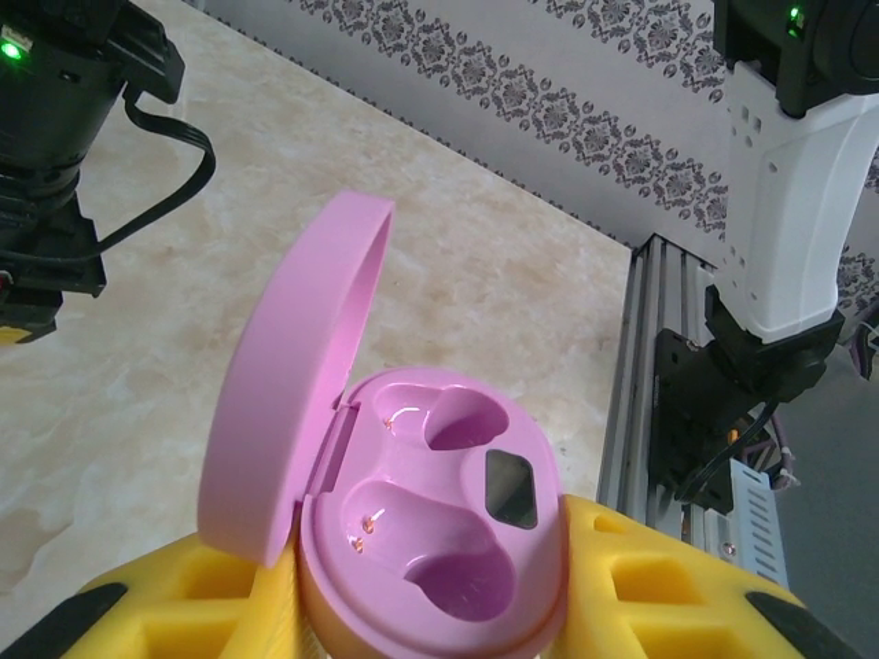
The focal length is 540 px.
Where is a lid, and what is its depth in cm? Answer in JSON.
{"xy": [300, 339], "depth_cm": 6.2}
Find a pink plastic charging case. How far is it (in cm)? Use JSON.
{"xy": [419, 474], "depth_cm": 8.3}
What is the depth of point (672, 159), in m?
0.662
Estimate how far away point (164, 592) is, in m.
0.061
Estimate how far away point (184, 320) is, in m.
0.361
